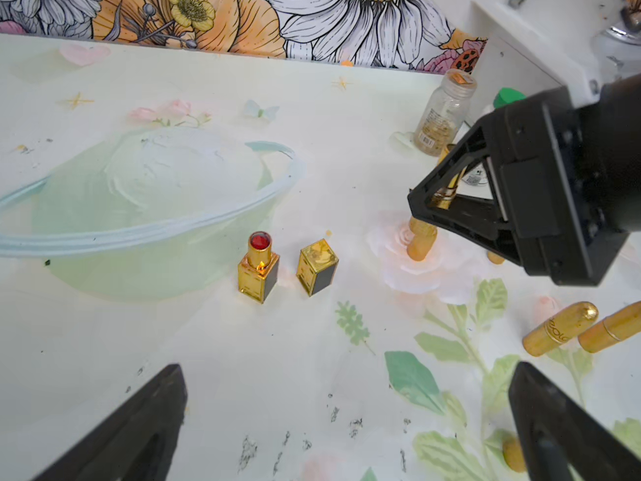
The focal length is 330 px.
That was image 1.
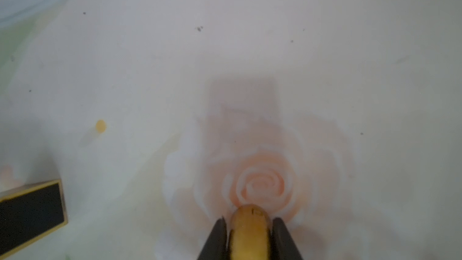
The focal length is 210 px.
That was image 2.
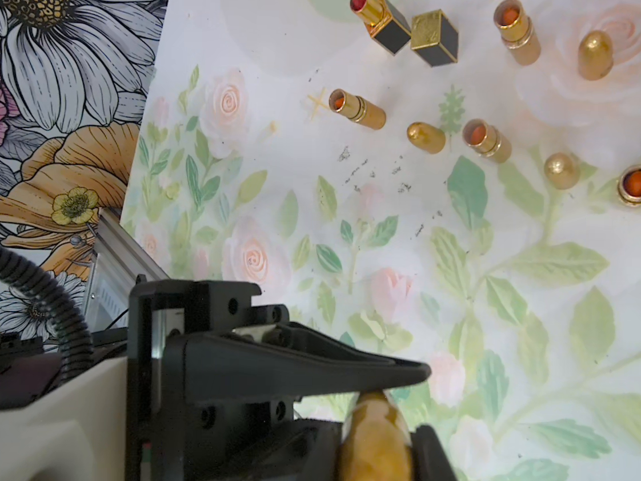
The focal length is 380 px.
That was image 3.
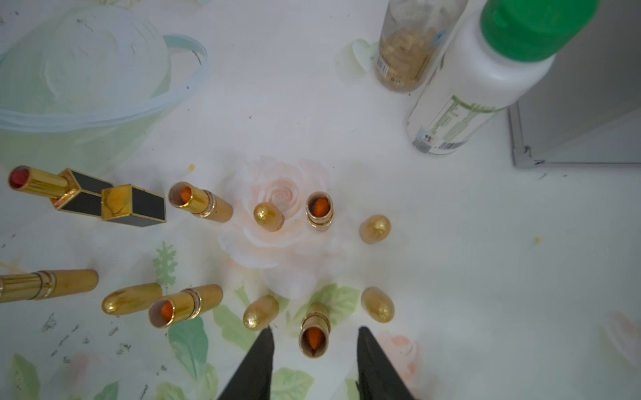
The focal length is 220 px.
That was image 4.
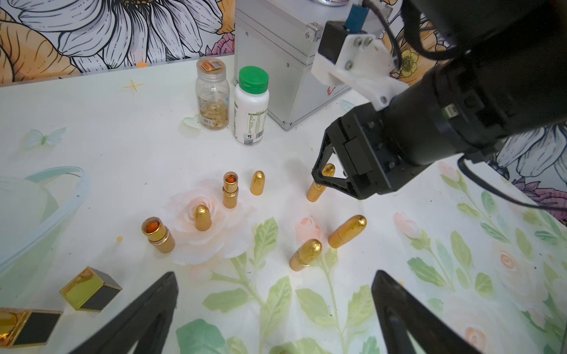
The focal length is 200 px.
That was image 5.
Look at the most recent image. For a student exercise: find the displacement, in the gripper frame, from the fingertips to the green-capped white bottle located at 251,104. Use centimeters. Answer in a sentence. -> It needs 3.6 centimetres left, 4.0 centimetres up and 22.5 centimetres forward.
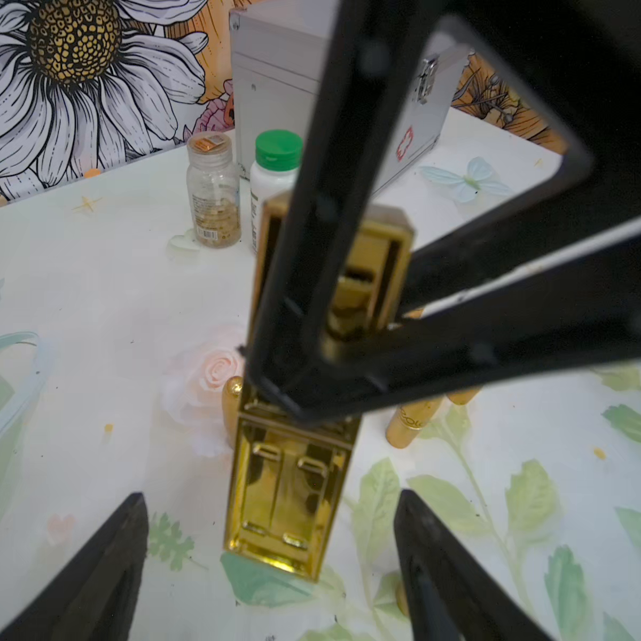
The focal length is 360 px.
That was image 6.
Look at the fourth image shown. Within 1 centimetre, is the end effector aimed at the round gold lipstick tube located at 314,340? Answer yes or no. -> no
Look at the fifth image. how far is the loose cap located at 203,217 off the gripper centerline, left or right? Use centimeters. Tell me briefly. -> 8.6 centimetres left.
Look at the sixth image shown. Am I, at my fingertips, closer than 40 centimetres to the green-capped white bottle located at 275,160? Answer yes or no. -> yes
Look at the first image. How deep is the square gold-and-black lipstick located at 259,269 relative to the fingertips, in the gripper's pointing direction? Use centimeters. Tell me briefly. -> Roughly 13.2 centimetres.
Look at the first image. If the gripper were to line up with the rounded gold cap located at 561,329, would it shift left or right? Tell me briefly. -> Right!
